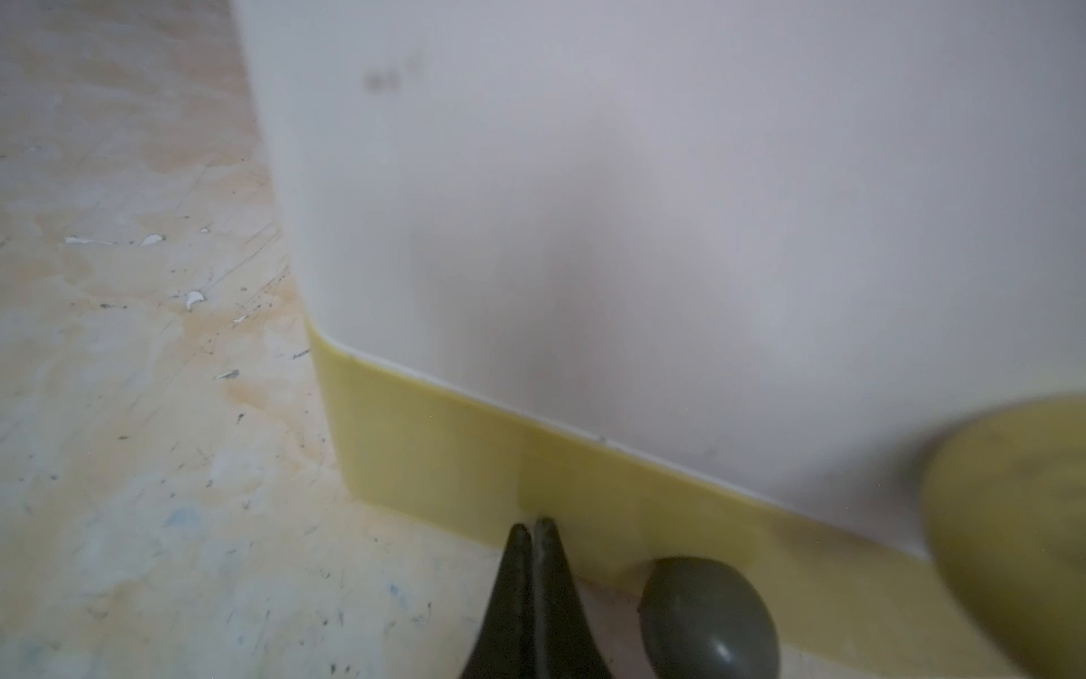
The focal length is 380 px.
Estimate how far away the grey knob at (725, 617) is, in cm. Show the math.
Physical size ≈ 3.0 cm
Endpoints: (640, 617), (771, 617)
Apparent size = 771 - 640 = 131 px
Depth = focal length * physical size / apparent size = 380 * 3.0 / 131 = 8.7 cm
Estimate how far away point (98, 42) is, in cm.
22.8
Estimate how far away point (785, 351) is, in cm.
5.1
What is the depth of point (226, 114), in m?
0.218
